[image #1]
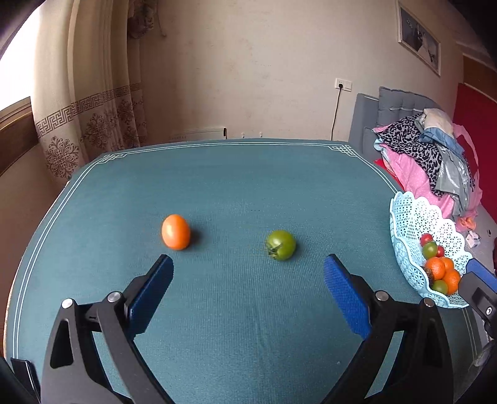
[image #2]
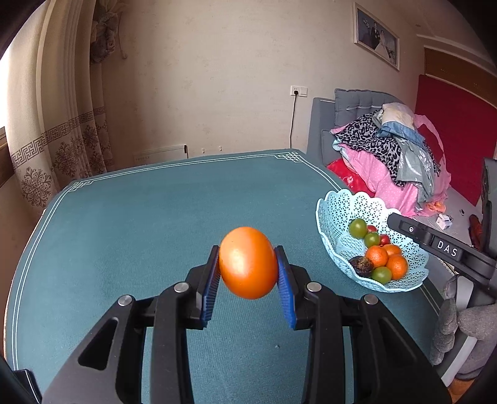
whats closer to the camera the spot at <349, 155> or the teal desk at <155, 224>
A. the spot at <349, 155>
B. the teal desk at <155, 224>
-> B. the teal desk at <155, 224>
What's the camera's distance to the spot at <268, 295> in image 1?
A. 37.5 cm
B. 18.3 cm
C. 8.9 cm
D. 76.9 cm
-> B. 18.3 cm
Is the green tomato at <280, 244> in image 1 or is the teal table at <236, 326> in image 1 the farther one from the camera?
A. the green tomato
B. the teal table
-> A. the green tomato
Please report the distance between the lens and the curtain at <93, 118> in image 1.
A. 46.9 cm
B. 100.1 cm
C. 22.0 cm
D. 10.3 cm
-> A. 46.9 cm
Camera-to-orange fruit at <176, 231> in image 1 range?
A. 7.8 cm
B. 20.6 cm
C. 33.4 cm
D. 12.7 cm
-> B. 20.6 cm
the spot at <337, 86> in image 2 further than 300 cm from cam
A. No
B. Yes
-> A. No
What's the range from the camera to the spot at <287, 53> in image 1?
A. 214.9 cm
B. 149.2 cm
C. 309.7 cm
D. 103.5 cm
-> D. 103.5 cm
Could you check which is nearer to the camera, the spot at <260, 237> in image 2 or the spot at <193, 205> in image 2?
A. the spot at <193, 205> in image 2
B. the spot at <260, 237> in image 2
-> B. the spot at <260, 237> in image 2
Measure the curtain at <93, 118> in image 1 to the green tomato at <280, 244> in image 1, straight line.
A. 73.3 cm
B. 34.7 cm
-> A. 73.3 cm
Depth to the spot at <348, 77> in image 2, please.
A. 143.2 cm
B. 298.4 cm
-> A. 143.2 cm
